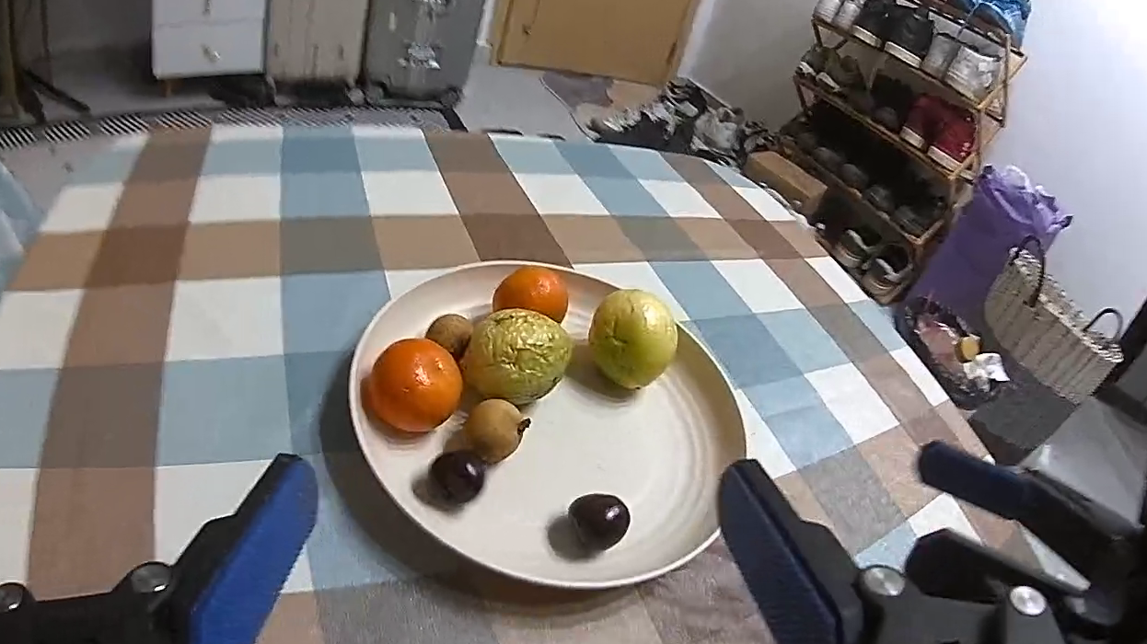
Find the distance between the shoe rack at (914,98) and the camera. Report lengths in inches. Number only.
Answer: 50.9
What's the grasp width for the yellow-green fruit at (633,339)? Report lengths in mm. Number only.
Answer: 50
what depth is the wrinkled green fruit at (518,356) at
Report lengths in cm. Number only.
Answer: 25.4
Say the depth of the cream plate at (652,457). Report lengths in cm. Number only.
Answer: 27.5
